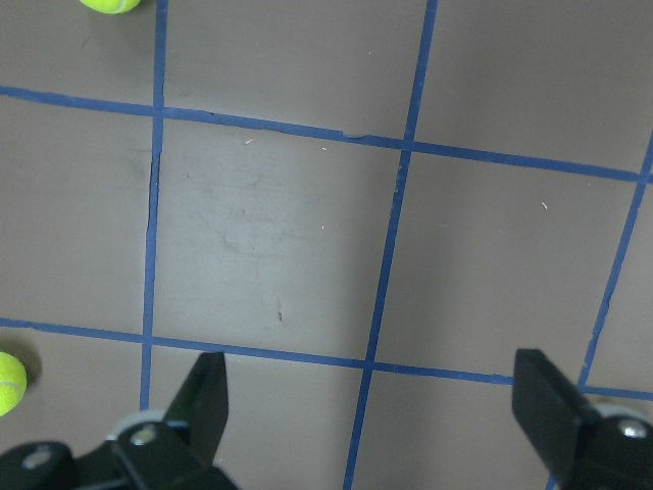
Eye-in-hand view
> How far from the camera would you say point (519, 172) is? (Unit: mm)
471mm
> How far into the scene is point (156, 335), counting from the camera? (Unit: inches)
20.0in
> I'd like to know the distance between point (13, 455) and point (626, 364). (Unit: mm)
592mm
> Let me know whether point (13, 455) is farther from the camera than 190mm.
nope
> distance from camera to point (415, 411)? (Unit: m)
0.539m
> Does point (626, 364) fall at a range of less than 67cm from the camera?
yep
